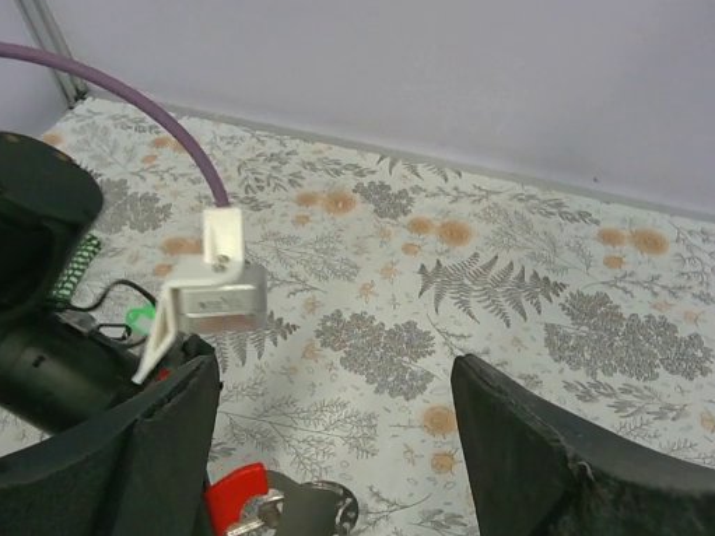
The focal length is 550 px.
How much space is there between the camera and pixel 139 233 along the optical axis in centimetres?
66.3

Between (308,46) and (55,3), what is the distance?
414mm

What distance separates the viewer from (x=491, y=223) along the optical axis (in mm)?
652

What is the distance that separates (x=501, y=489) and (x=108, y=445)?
7.4 centimetres

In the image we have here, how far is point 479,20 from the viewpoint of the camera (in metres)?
0.608

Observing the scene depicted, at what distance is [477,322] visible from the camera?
557 millimetres

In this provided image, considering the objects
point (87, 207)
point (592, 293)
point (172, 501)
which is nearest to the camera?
point (172, 501)

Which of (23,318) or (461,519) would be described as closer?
(23,318)

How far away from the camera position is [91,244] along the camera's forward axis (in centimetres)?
63.2

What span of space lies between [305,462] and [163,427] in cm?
38.9

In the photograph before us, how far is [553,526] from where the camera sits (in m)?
0.082

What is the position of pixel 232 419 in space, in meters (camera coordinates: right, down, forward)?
(-0.114, 0.139, 0.493)

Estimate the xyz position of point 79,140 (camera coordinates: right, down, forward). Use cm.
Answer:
(-41.1, -18.8, 80.0)

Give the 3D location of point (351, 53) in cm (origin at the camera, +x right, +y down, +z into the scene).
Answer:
(-0.7, -26.5, 69.4)

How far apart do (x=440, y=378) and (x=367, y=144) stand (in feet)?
1.229

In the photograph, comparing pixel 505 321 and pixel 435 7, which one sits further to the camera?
pixel 435 7

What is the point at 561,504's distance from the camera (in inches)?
3.07

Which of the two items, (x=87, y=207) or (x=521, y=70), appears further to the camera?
(x=521, y=70)

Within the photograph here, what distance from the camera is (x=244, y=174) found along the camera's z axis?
731mm

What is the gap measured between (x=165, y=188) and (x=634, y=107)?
0.569m

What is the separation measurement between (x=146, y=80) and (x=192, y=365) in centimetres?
84.2

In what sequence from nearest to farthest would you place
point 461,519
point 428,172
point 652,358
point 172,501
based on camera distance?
point 172,501, point 461,519, point 652,358, point 428,172

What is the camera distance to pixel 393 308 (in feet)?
1.878
